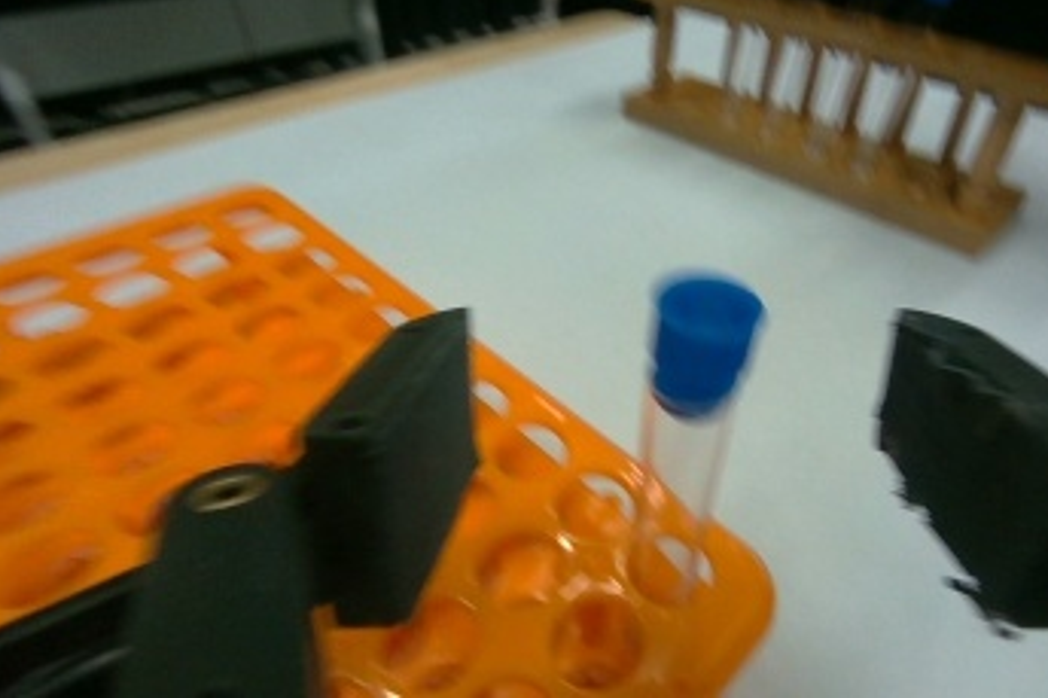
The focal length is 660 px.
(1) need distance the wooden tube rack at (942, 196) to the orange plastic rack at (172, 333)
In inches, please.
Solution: 13.8 in
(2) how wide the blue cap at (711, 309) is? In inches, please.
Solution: 0.5 in
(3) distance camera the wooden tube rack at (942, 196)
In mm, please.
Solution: 353 mm
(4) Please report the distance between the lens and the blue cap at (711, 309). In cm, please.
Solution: 10.0 cm
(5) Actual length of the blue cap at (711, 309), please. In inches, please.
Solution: 0.8 in
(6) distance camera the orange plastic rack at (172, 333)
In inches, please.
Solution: 7.5 in
